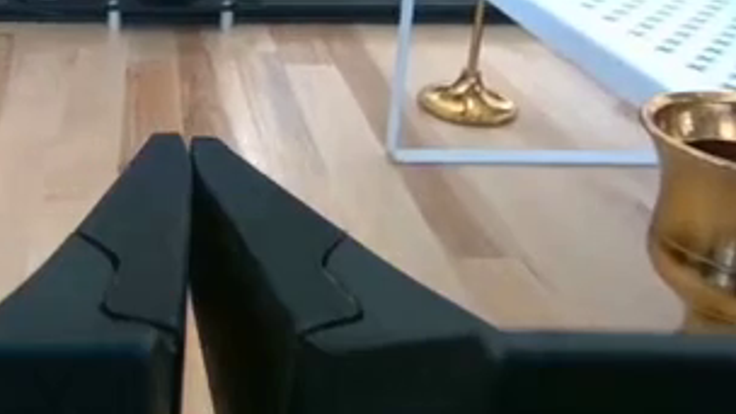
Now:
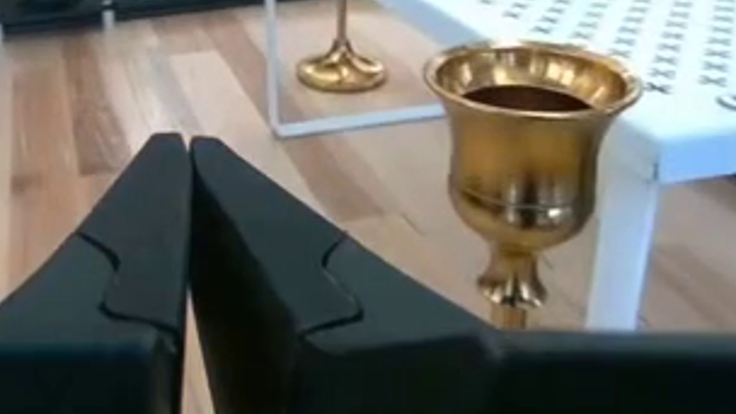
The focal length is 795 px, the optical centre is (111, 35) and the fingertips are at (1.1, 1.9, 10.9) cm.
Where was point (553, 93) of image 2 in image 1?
out of view
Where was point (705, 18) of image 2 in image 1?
out of view
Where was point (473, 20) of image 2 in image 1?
[651, 67]
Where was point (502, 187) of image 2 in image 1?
[717, 246]
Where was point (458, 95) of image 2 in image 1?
[679, 142]
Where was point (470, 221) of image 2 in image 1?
[668, 277]
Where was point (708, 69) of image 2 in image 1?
out of view
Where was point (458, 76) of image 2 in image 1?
[677, 123]
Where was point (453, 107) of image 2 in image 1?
[672, 153]
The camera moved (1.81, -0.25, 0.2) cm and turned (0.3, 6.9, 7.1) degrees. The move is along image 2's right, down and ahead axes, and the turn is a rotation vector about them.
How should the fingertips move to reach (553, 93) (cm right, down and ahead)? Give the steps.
In image 1: out of view, so can't triangulate
Depth by eye ≈ 13.7 cm
Right of the camera = (x - centre x) · depth / focal length = (553 - 111) · 13.7 / 795 = 7.6 cm
Down from the camera = (y - centre y) · depth / focal length = (93 - 35) · 13.7 / 795 = 1.0 cm
From the fingertips = (right, down, depth) - fingertips = (7.6, 1.0, 13.7) - (1.1, 1.9, 10.9) = (6.5, -0.9, 2.8) cm
Between the fingers? no
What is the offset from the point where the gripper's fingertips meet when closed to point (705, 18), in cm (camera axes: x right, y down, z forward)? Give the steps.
In image 1: out of view, so can't triangulate
Depth by eye ≈ 25.2 cm
Right of the camera ≈ 19.0 cm
Down from the camera ≈ -0.5 cm
From the fingertips = (right, down, depth) - fingertips = (19.0, -0.5, 25.2) - (1.1, 1.9, 10.9) = (17.9, -2.4, 14.3) cm
Between the fingers? no
